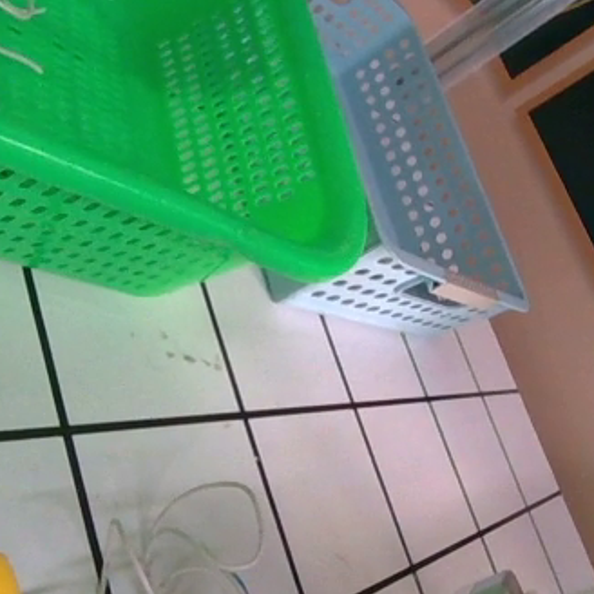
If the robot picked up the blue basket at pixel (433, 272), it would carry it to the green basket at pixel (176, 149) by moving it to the left in the frame.
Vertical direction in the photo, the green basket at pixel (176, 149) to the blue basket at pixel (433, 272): down.
